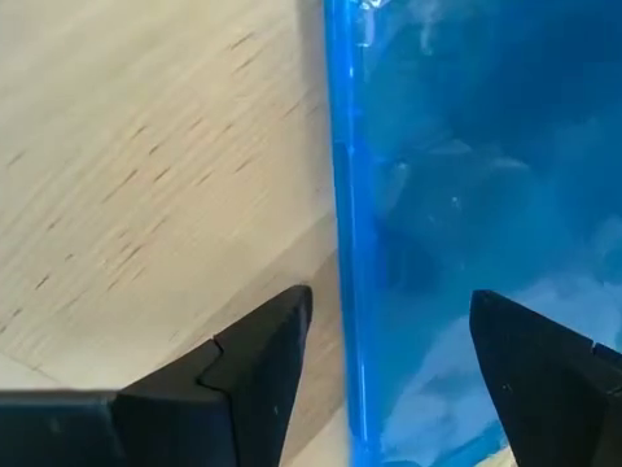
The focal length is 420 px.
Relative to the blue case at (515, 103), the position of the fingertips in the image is lower.
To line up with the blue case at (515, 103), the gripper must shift right.
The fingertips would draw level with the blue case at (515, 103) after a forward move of 3 centimetres.
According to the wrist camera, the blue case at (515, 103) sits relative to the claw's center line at 5 centimetres up.
